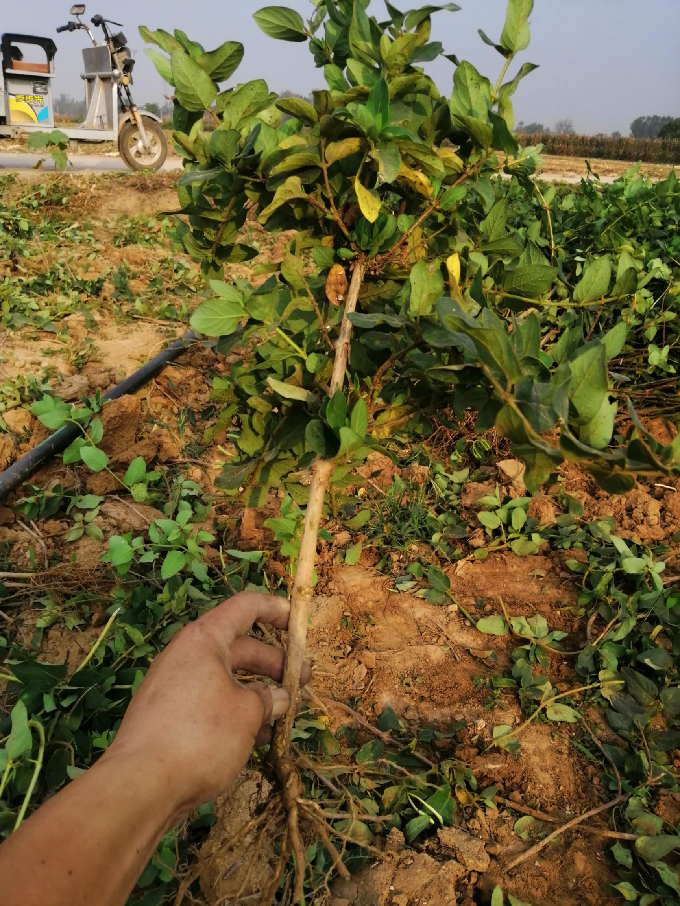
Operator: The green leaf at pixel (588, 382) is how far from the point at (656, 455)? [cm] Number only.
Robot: 8.4
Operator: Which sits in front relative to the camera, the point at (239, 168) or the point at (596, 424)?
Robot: point at (596, 424)
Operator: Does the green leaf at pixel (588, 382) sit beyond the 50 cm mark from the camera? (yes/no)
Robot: yes
